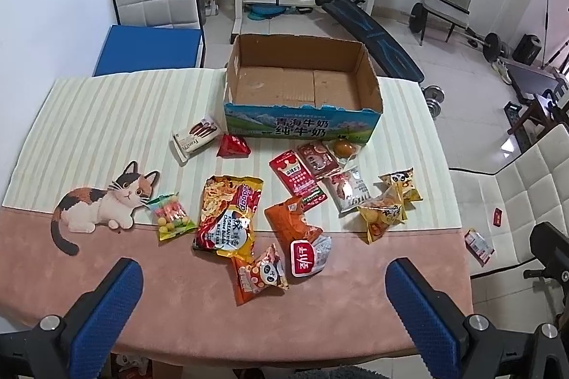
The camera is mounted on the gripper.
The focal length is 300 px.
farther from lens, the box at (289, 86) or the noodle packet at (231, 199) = box
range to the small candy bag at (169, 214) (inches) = 22
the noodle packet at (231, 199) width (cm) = 10
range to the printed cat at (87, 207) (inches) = 23
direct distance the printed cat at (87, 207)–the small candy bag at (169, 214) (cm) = 21
